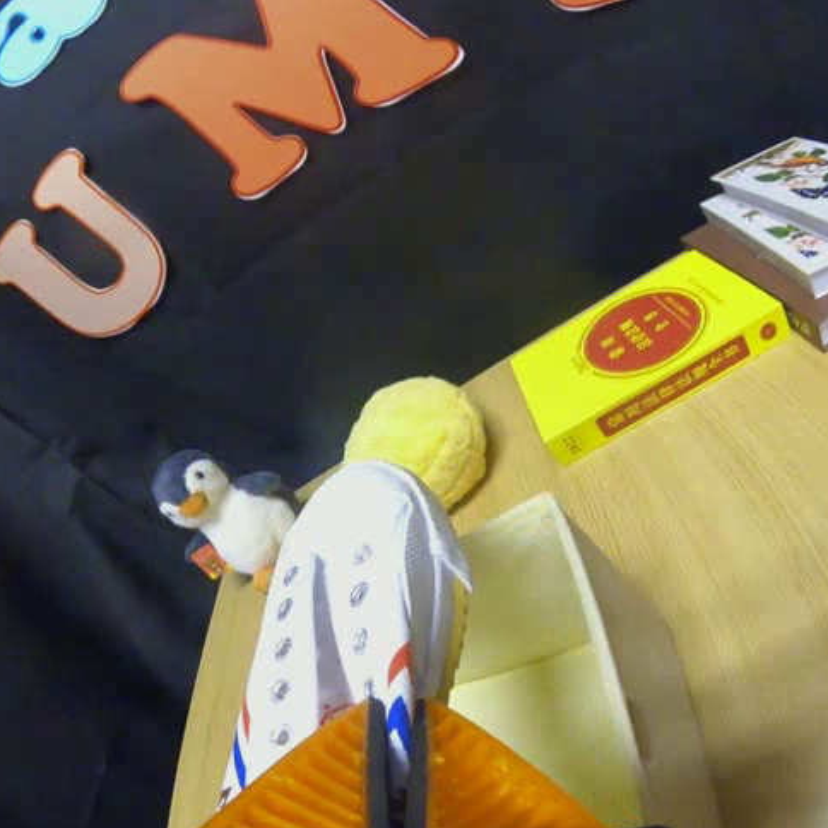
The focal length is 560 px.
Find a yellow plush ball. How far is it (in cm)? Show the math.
Position in the image: (418, 430)
Endpoints: (364, 406), (485, 463)
Span in the image = √((485 − 364)² + (463 − 406)²) = 134 px
True span ≈ 13.7 cm
Distance from the camera = focal length × true span ÷ span in the image = 560 × 13.7 ÷ 134 = 57.3 cm
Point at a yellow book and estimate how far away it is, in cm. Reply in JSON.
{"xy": [691, 319], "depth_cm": 46.8}
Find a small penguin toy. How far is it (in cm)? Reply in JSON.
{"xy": [235, 512], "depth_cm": 68.0}
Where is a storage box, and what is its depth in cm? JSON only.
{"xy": [570, 683], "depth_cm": 33.7}
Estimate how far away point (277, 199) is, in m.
0.659
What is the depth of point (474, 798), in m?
0.093
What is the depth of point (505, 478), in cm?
57.0
